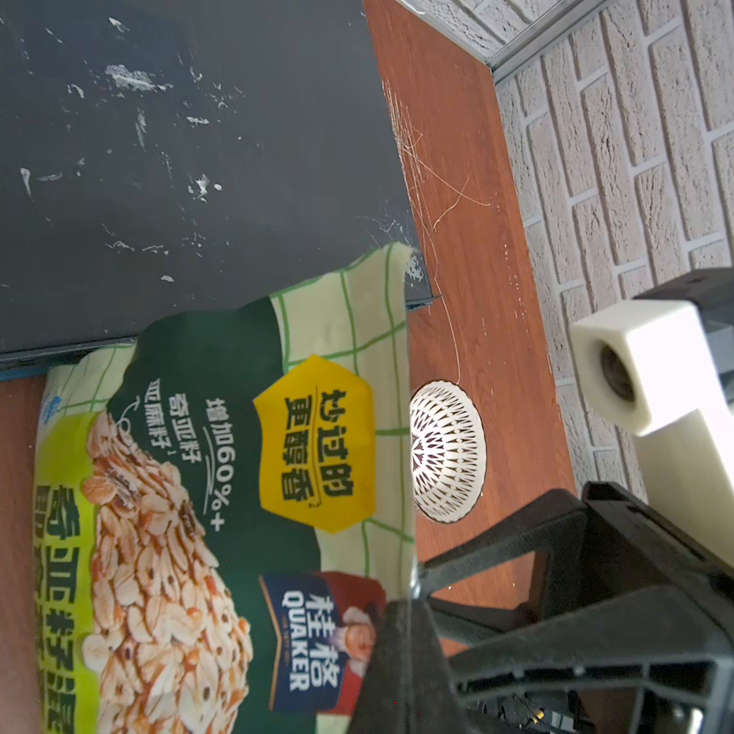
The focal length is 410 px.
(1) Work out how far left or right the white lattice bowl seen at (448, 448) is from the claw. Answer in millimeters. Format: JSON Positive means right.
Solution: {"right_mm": 37}
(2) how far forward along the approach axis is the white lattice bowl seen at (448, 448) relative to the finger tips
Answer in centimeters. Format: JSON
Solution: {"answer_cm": 26.3}
